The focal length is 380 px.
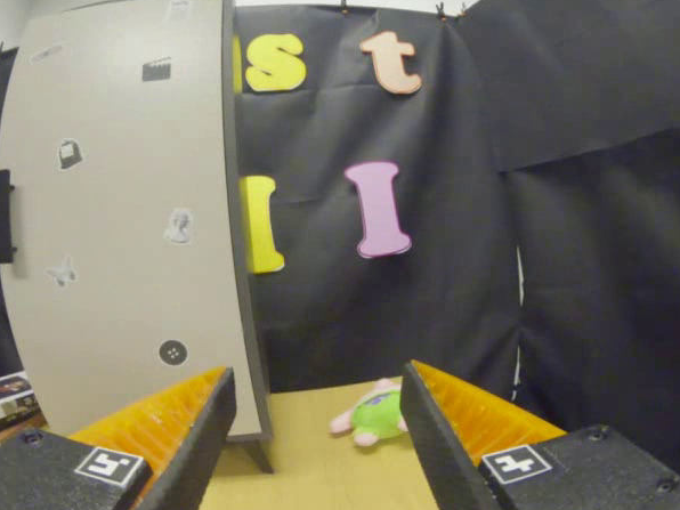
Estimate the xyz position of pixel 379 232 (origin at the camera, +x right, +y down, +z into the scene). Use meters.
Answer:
(0.107, -0.069, 0.987)

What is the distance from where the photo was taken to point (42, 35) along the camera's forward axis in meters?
0.36

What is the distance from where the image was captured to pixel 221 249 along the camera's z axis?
44.4 cm

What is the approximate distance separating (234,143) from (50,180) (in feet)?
0.91

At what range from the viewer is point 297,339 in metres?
0.99

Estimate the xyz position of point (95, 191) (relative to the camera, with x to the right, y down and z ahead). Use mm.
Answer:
(-324, -91, 402)

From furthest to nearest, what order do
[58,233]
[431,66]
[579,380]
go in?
[431,66], [579,380], [58,233]

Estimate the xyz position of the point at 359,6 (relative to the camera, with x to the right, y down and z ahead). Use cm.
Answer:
(9.1, -97.4, 100.1)

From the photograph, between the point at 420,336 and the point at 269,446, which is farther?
the point at 420,336

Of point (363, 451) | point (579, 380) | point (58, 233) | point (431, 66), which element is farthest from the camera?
point (431, 66)

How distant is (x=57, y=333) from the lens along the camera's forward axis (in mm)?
403

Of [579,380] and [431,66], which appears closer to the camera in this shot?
[579,380]

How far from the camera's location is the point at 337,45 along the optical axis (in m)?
1.00

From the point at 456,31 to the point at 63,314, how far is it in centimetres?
138.6

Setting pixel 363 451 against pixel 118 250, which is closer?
pixel 118 250

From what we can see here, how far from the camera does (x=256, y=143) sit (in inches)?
38.07

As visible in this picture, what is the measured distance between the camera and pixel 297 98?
38.34 inches

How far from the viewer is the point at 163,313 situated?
1.426 ft

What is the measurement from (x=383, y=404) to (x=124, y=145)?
64.4 cm

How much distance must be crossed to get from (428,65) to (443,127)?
0.25 meters

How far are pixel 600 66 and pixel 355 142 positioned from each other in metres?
0.72

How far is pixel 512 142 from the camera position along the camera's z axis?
92.2 centimetres

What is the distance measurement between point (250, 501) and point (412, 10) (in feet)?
5.25
